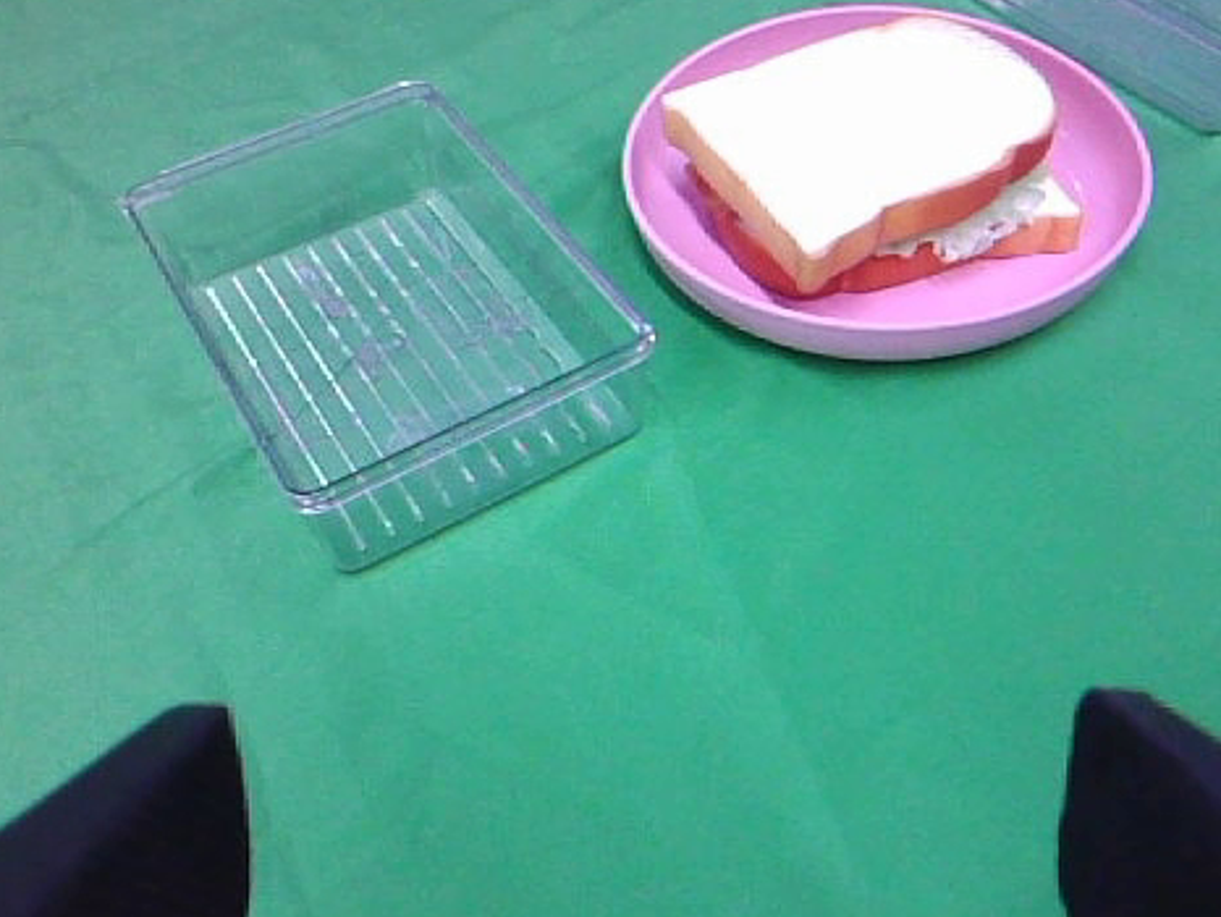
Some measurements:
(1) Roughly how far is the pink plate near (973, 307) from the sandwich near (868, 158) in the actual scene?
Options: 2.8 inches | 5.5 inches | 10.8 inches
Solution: 2.8 inches
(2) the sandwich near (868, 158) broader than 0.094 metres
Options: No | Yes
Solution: Yes
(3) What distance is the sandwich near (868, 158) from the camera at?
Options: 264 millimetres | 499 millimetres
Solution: 499 millimetres
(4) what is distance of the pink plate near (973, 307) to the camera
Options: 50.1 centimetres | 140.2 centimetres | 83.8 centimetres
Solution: 50.1 centimetres
